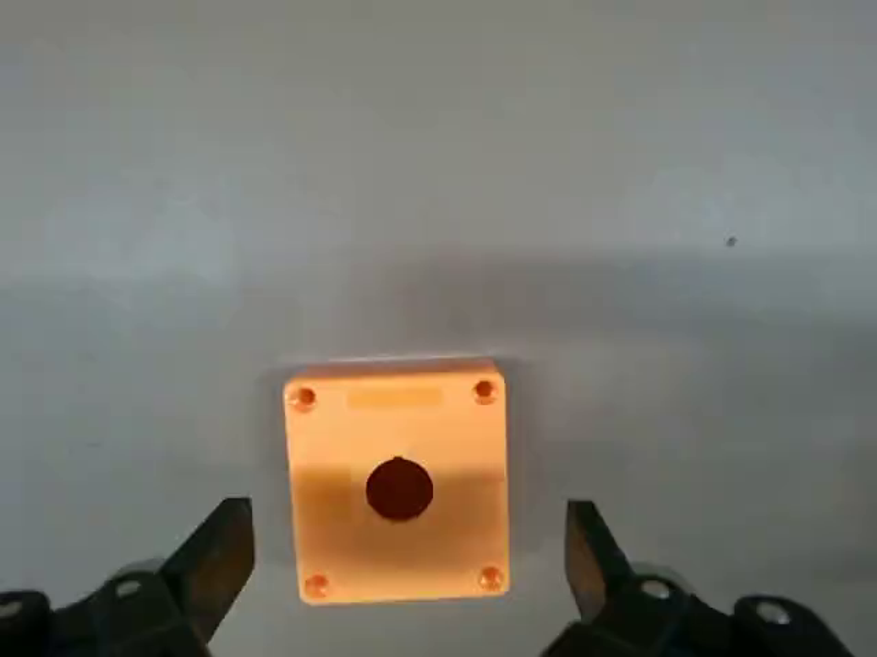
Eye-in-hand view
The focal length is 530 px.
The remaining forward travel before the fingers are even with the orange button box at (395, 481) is 0.7 inches.
